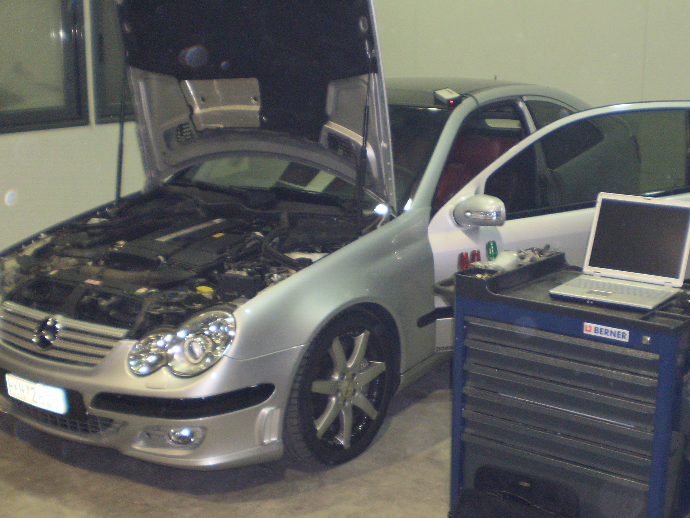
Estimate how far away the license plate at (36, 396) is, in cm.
345.4
